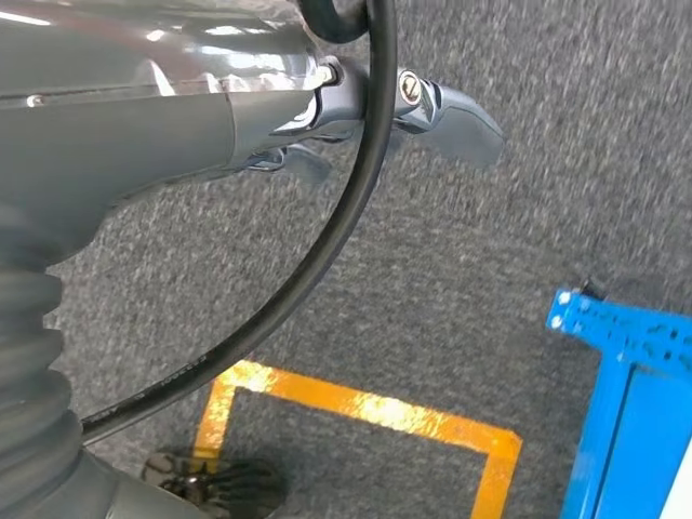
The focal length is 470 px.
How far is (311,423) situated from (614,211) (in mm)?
590

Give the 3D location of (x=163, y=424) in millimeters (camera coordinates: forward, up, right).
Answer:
(819, -282, -310)

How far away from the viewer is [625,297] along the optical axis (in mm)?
693

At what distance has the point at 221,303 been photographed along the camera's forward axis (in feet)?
2.638

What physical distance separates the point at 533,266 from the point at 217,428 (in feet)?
1.921

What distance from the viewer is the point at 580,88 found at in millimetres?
705

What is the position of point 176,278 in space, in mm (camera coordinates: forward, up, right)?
(816, -32, -285)

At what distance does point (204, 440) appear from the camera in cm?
80.6

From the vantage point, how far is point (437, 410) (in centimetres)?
74.1

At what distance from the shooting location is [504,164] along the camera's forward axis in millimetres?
725

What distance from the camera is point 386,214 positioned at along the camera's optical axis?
756mm

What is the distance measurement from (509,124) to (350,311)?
39.1cm

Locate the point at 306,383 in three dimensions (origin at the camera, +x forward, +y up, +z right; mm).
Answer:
(777, -204, -63)

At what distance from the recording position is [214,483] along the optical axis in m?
0.770

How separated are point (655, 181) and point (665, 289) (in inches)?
6.62

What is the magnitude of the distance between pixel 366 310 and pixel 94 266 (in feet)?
1.565

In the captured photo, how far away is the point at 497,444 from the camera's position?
2.375ft

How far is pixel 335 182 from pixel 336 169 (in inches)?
0.83
